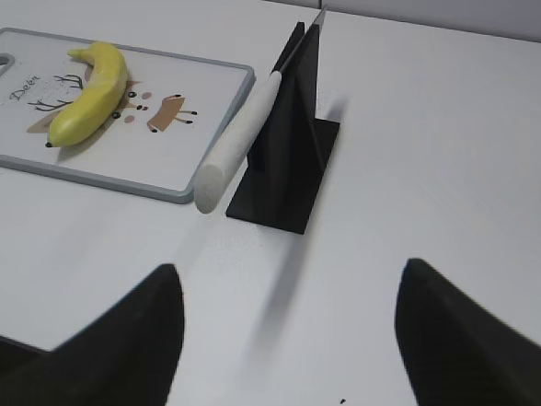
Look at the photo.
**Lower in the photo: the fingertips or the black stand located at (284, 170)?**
The fingertips.

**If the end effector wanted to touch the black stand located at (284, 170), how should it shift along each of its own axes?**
Left 0.1cm, down 7.0cm, forward 29.1cm.

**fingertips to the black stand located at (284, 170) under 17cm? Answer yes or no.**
No.

